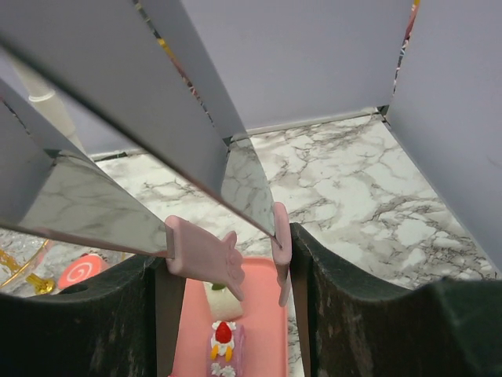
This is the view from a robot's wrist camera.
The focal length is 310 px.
The strawberry-topped cake located at 223,345: left or right of the hand?
Left for the strawberry-topped cake located at 223,345.

How far off is the strawberry-topped cake located at 223,345 from whoever took this picture in m? A rough figure will do.
0.31 metres, roughly.

